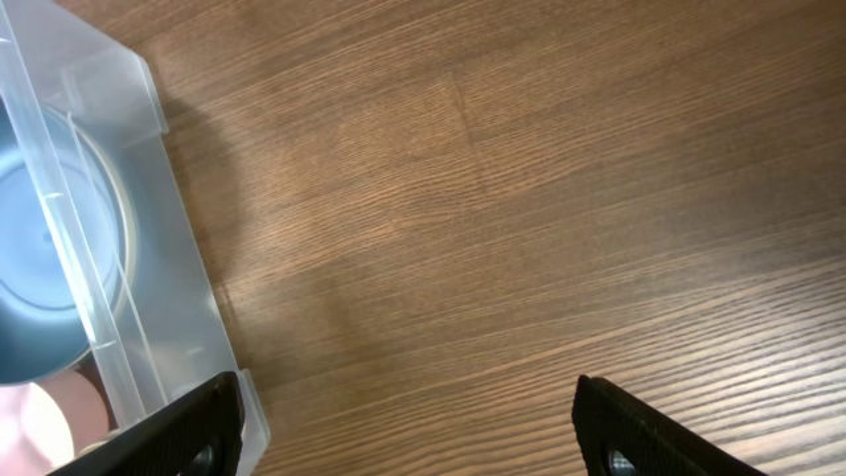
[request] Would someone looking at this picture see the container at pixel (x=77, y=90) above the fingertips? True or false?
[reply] True.
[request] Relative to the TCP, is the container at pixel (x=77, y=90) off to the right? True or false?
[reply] false
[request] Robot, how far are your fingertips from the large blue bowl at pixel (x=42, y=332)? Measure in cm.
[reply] About 37.3cm.
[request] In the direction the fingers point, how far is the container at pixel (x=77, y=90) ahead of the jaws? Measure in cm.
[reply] About 20.2cm.
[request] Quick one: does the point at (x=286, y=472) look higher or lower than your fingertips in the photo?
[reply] Lower.
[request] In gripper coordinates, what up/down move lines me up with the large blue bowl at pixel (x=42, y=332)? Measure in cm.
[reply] 13.2cm down.
